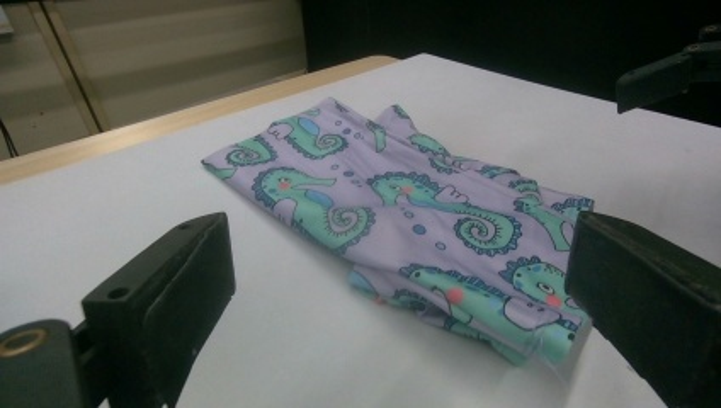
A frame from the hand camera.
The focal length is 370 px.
- the surface at column 536, row 235 minus the surface at column 677, row 351 depth (cm): 17
- the cloth seen at column 408, row 211 distance to camera (cm): 24
- the surface at column 504, row 172 observed depth (cm): 30
- shallower of the surface at column 130, row 362 and the surface at column 322, row 204: surface at column 130, row 362
- the surface at column 306, row 242 z-depth (cm): 25
- the cloth seen at column 408, row 211 to the surface at column 677, row 351 straight line (cm): 18
- camera depth of the surface at column 174, row 334 (cm): 7
